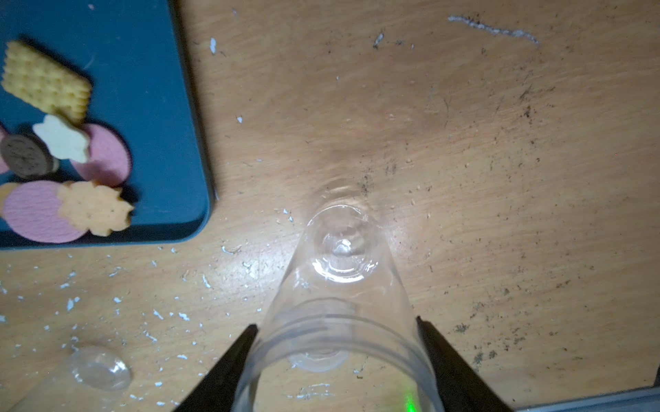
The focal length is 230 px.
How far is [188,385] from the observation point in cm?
24.9

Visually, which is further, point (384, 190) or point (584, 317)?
point (584, 317)

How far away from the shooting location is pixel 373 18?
5.86 inches

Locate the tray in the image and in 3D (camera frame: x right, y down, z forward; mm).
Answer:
(160, 106), at (-122, -64, 162)

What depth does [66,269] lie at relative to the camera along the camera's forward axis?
0.676 feet

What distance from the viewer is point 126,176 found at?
17.5 centimetres

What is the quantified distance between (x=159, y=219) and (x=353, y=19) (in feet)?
0.664

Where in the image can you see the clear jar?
(343, 250)

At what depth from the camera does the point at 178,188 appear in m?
0.181

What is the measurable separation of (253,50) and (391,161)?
0.119m

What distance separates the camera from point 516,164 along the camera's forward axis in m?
0.178

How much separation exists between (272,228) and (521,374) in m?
0.297

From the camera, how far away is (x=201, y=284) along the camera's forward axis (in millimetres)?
211

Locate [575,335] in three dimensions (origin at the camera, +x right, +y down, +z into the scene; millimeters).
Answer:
(241, 122, 230)

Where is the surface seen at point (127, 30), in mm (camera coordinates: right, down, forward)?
(-134, -104, 148)

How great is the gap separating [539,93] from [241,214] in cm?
23.7

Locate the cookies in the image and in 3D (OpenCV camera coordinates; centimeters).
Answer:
(93, 210), at (-17.8, 0.4, 17.1)

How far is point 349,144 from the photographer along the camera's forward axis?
0.173 meters

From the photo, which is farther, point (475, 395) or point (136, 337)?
point (136, 337)

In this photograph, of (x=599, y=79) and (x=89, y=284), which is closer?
(x=599, y=79)
